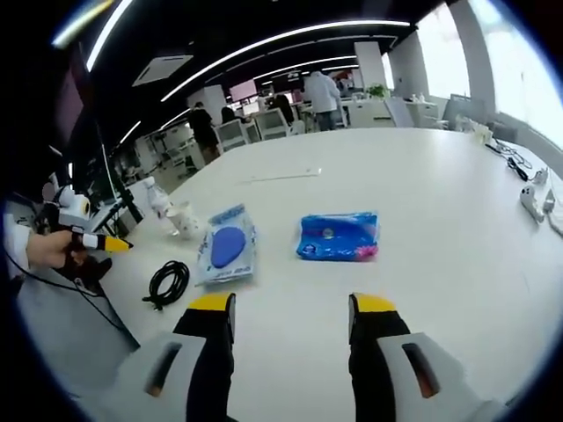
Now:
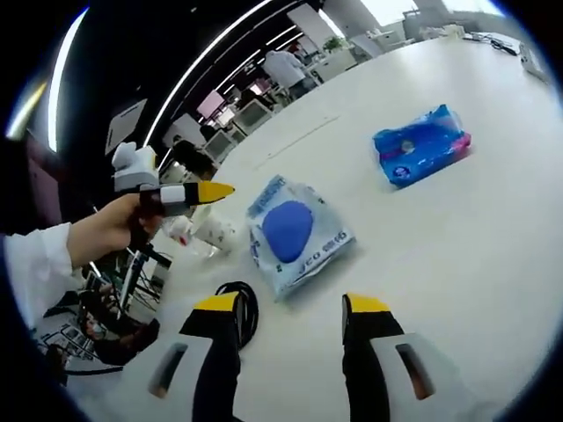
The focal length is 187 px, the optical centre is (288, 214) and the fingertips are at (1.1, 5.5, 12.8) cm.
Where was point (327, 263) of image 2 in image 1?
[232, 279]
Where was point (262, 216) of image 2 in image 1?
[218, 228]
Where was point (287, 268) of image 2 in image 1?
[212, 270]
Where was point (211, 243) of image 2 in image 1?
[177, 228]
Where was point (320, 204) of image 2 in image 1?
[251, 242]
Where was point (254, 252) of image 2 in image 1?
[201, 250]
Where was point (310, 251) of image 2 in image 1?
[229, 268]
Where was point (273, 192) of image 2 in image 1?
[233, 215]
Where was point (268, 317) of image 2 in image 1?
[189, 293]
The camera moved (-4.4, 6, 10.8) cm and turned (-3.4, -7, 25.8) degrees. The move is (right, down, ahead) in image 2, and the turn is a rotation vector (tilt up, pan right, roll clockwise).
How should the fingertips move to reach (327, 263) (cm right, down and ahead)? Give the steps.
In image 1: (232, 279)
Lens distortion: too large to triangulate
Depth by eye ≈ 19.1 cm
Right of the camera ≈ 4.2 cm
Down from the camera ≈ 5.1 cm
Offset = (right, down, depth) − fingertips = (4.2, 5.1, 19.1) − (1.1, 5.5, 12.8) = (3.1, -0.4, 6.3) cm
If I closed now, would that point be between the fingertips? no
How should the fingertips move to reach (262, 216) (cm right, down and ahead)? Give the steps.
In image 1: (218, 228)
Lens distortion: too large to triangulate
Depth by eye ≈ 31.9 cm
Right of the camera = (x − centre x) × depth / focal length = (262 − 288) × 31.9 / 187 = -4.4 cm
Down from the camera = (y − centre y) × depth / focal length = (216 − 214) × 31.9 / 187 = 0.3 cm
Offset = (right, down, depth) − fingertips = (-4.4, 0.3, 31.9) − (1.1, 5.5, 12.8) = (-5.5, -5.2, 19.1) cm
If I closed now, would that point be between the fingertips? no
